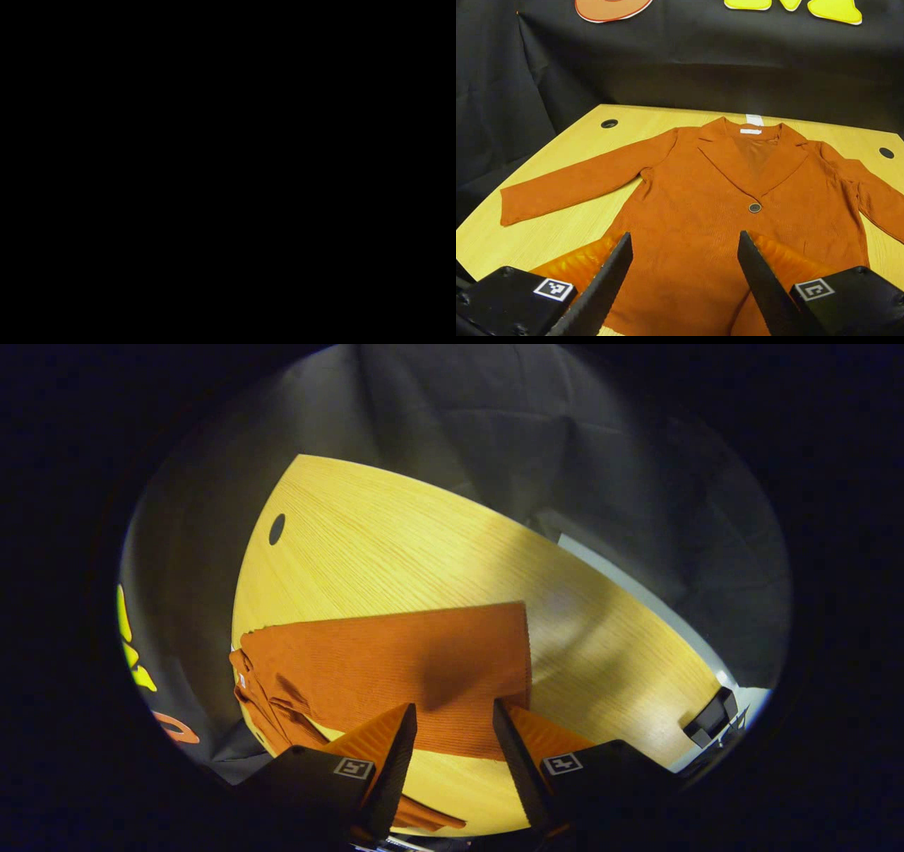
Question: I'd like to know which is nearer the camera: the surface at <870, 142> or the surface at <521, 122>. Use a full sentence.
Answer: Checking the surface at <870, 142> against the surface at <521, 122>, the one with less depth is the surface at <870, 142>.

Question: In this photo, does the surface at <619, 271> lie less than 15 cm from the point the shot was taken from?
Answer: yes

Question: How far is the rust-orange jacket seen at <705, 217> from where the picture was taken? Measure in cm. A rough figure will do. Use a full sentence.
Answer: From where the picture was taken, the rust-orange jacket seen at <705, 217> is about 35 cm away.

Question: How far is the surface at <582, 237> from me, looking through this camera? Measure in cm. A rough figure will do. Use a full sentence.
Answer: The camera is separated from the surface at <582, 237> by 33 cm.

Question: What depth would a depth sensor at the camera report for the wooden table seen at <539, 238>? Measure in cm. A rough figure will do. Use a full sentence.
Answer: Along the camera's viewing axis, the wooden table seen at <539, 238> is 32 cm out.

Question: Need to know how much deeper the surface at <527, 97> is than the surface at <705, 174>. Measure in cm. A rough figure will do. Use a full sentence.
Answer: Behind the surface at <705, 174>, at a greater camera distance, sits the surface at <527, 97>, by 24 cm.

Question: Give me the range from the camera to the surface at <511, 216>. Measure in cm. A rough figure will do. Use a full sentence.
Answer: The distance between the lens and the surface at <511, 216> is 35 cm.

